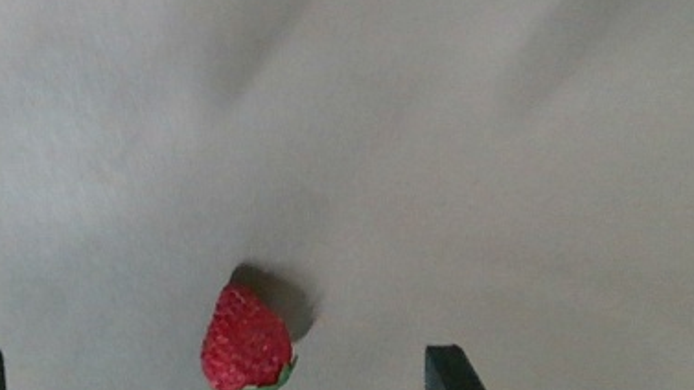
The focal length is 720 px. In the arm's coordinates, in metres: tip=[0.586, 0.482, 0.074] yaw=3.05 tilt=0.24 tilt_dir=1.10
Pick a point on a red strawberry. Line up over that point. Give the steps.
Red strawberry: pixel (249, 359)
Where the gripper would land: (248, 204)
Offset right in the image ≈ 0.003 m
Offset up in the image ≈ -0.039 m
Image right, in the arm's axes = (cos(yaw), sin(yaw)) = (cos(3.05), sin(3.05)) = (-0.996, 0.091)
Image up, in the arm's axes = (-sin(yaw), cos(yaw)) = (-0.091, -0.996)
Move = offset right × image right + offset up × image up = 0.003 × (-0.996, 0.091) + (-0.039) × (-0.091, -0.996) = (0.001, 0.039) m
New position = tip + move = (0.586, 0.482) + (0.001, 0.039) = (0.587, 0.521) m
Length of the move = √(0.001² + 0.039²) = 0.039 m
Lined up before the move (within 0.02 m)? 0.039 ≥ 0.02, so no
